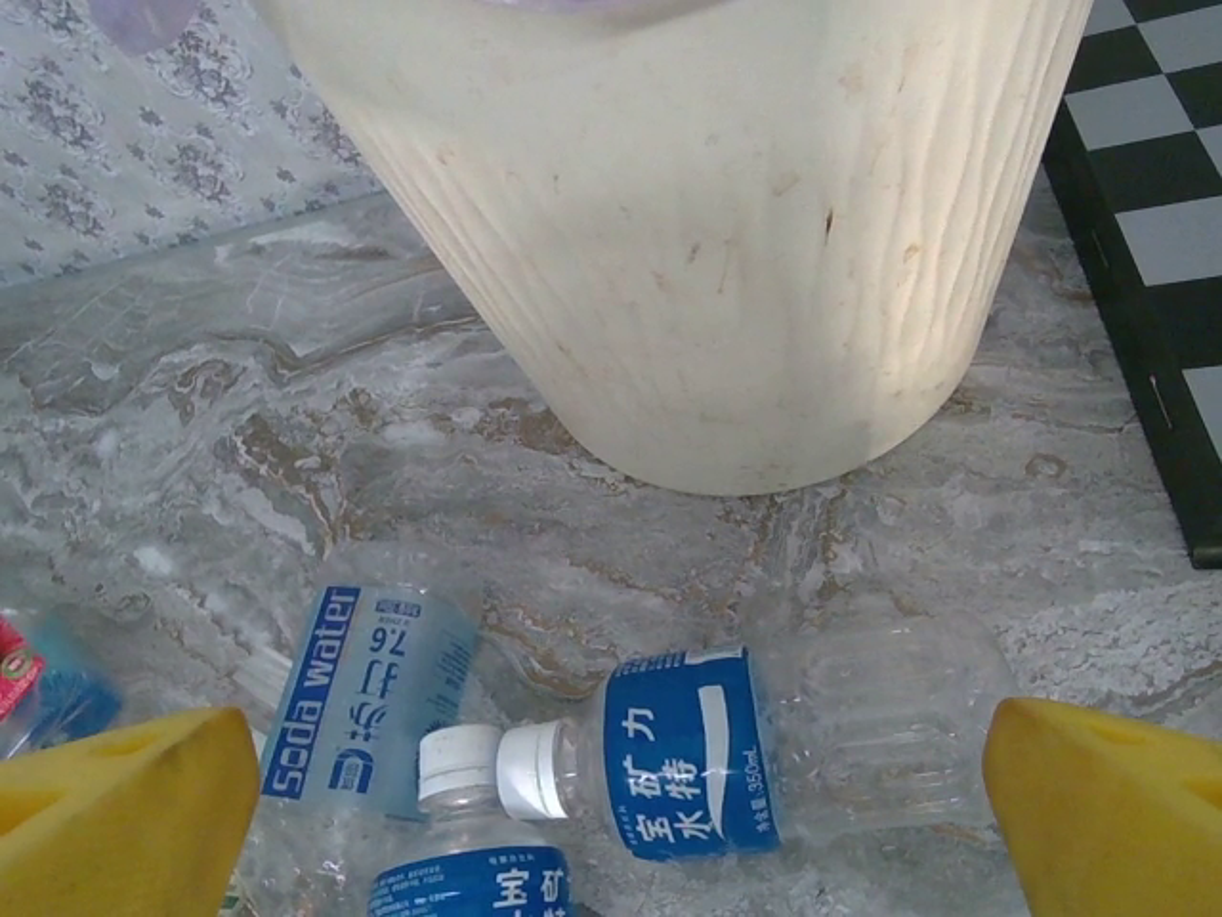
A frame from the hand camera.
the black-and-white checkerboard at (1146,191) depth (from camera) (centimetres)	30
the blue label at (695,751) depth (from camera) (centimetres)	21
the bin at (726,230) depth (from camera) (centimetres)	18
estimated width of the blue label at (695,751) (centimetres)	5
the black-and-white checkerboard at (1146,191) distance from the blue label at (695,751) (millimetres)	285
